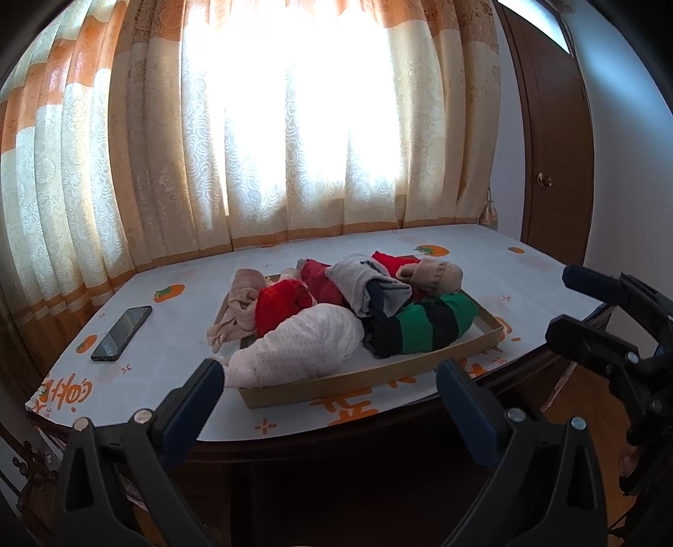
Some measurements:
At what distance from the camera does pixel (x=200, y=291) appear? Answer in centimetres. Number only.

45.7

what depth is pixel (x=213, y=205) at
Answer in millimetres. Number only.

579

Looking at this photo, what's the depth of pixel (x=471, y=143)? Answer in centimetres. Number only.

58.9

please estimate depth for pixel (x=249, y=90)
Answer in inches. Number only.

17.7

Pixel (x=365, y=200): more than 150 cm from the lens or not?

nope

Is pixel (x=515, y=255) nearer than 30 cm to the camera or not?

nope

